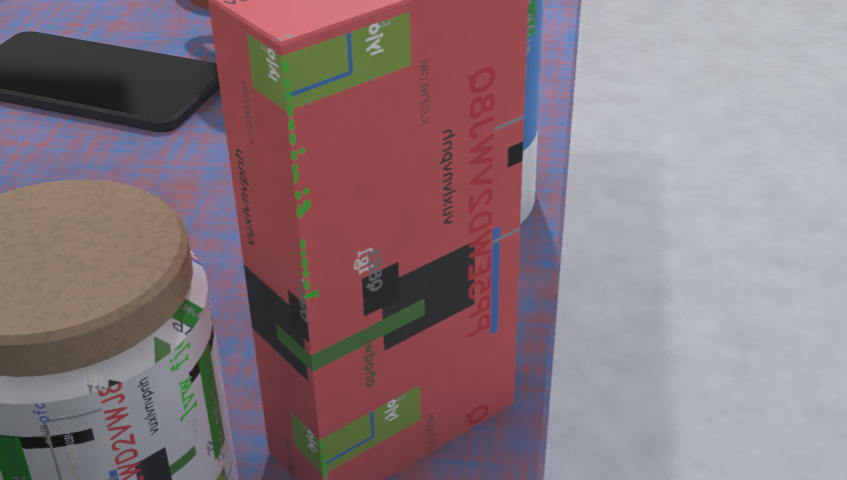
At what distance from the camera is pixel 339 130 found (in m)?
0.33

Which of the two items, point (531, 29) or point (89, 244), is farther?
point (531, 29)

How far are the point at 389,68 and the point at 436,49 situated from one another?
17 millimetres

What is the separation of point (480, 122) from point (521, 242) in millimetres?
179

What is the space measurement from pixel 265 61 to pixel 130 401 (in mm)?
103

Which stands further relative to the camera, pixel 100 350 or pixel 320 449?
pixel 320 449

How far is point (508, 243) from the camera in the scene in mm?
404

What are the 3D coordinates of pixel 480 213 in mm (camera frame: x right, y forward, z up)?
(19, 388, 9)

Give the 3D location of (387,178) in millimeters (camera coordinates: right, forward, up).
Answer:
(-11, 352, 18)

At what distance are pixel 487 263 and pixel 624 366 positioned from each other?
135.3cm

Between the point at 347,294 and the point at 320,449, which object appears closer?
the point at 347,294

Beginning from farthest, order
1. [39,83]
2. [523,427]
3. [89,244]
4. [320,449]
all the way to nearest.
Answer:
[39,83] → [523,427] → [320,449] → [89,244]

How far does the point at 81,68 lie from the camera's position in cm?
67.2

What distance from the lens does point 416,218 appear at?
1.209ft

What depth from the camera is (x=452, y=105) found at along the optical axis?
0.36 meters

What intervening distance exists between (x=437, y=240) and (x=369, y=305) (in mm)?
31

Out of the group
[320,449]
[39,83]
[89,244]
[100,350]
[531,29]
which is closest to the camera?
[100,350]

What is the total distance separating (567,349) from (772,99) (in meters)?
0.89

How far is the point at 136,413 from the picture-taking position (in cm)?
33.5

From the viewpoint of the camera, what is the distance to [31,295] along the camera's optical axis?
32.6 cm

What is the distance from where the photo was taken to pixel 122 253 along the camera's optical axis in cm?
34.2

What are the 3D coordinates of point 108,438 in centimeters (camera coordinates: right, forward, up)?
(-9.0, 33.4, -5.6)

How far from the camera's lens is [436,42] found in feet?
1.11
